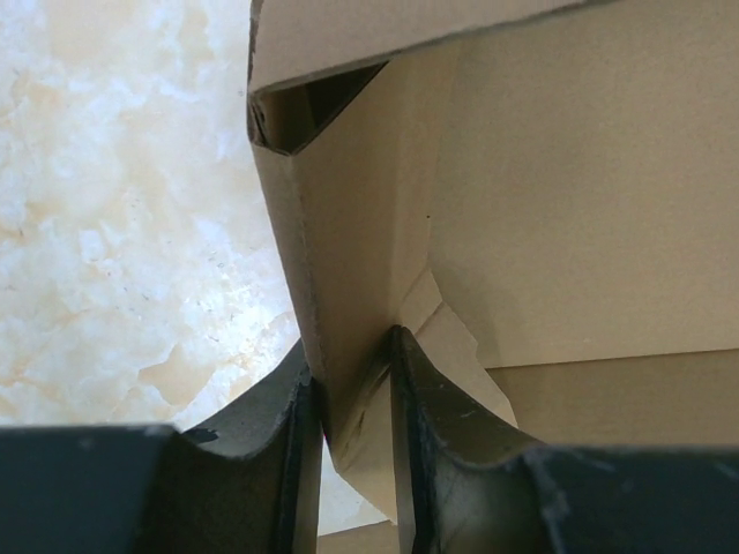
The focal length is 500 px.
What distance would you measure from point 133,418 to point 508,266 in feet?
0.684

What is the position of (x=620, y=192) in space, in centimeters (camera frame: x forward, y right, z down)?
(16.5, 8.3, -2.8)

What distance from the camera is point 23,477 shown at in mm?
31

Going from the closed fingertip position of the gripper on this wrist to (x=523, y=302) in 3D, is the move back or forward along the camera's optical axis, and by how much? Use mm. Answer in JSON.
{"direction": "forward", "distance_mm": 42}

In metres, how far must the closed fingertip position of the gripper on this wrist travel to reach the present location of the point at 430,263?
0.045

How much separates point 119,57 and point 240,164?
7.7cm

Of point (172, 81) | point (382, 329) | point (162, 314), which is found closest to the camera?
point (382, 329)

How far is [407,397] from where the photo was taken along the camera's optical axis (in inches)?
3.98

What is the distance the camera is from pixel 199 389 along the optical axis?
25.3cm

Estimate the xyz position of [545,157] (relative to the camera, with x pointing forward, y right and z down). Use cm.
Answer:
(15.9, 5.6, -3.8)

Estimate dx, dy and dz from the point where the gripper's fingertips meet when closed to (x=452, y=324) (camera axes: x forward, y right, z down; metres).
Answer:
(0.030, 0.033, -0.002)

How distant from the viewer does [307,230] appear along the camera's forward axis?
0.082 meters

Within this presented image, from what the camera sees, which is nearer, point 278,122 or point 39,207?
point 278,122

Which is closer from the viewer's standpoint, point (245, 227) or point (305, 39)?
point (305, 39)

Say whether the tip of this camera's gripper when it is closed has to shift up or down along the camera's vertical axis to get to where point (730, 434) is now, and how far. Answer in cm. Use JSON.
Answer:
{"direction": "down", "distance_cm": 4.1}

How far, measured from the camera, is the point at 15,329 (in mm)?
261

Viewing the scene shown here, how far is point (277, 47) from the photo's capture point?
0.068 m

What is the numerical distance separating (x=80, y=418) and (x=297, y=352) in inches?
8.36

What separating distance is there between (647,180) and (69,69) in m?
0.254

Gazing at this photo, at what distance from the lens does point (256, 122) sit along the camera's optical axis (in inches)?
2.65

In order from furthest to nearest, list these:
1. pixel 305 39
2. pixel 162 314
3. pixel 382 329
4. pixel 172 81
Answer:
1. pixel 162 314
2. pixel 172 81
3. pixel 382 329
4. pixel 305 39

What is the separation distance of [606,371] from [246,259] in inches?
6.60

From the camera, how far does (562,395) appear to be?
20.7 centimetres

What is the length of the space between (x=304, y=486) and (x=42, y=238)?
0.744 ft

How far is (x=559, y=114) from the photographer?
15.1cm

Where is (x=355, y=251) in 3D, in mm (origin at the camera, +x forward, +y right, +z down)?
(104, -3, -5)

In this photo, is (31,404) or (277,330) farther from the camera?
(31,404)
